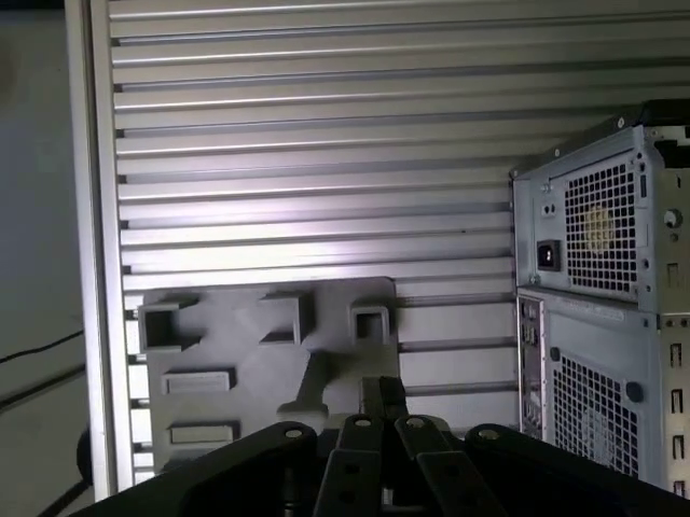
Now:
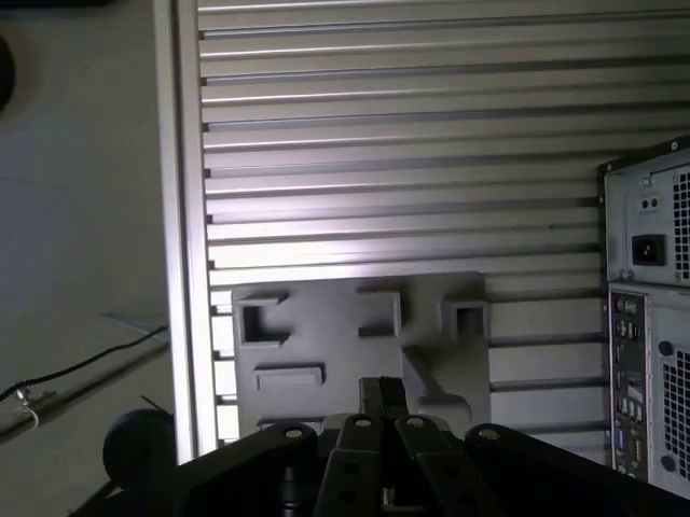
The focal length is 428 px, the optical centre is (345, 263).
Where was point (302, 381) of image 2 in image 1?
[210, 385]
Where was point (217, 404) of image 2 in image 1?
[131, 408]
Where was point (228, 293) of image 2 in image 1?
[140, 298]
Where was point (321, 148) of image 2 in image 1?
[233, 153]
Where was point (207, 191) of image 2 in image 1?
[121, 196]
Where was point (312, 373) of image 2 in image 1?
[219, 377]
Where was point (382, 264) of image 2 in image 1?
[293, 269]
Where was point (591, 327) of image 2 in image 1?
[502, 332]
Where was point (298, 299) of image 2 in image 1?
[209, 304]
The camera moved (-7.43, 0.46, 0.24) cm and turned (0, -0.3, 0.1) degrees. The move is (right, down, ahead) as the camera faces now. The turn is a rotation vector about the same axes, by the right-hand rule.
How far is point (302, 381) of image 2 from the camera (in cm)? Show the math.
Same point in image 1: (210, 385)
Lens distortion: small
With the camera's turn undone = (210, 385) rotated by (0, 0.3, -0.1) degrees = (213, 385)
Shift in x = 213 - 302 = -89 px
Pixels from centre = 213 - 345 = -132 px
Depth = (focal length · move right - pixels from centre · move ahead) / shift = (428 · (-7.43) - (-132) · 0.24) / (-89) = (-3180.04 - (-31.68)) / (-89) = -3148.36 / (-89) = 35.4 cm
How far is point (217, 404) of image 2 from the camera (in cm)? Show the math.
Same point in image 1: (131, 408)
Lens distortion: small
With the camera's turn undone = (131, 408) rotated by (0, 0.3, -0.1) degrees = (134, 408)
Shift in x = 134 - 217 = -83 px
Pixels from centre = 134 - 345 = -211 px
Depth = (focal length · move right - pixels from centre · move ahead) / shift = (428 · (-7.43) - (-211) · 0.24) / (-83) = (-3180.04 - (-50.64)) / (-83) = -3129.4 / (-83) = 37.7 cm
